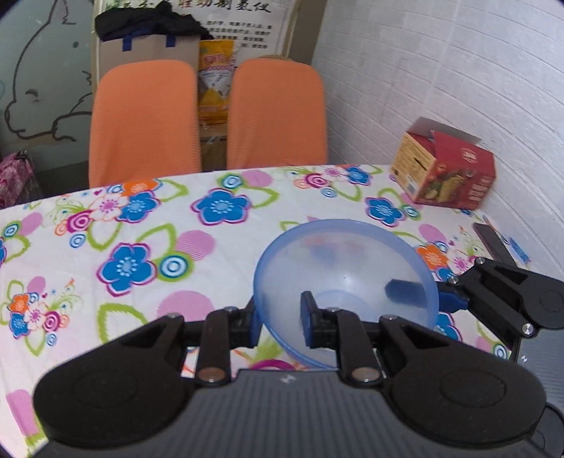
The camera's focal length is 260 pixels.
**Is the camera more than 300 millimeters away from the red cardboard box at column 446, row 166? Format: JSON**
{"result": true}

**Which is the far one, the flower-printed tablecloth at column 141, row 247 or the translucent blue plastic bowl at column 347, row 278? Format: JSON**
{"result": "flower-printed tablecloth"}

**Tell me the distance between the camera and point column 484, row 102. Give it in mm. Format: JSON**
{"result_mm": 469}

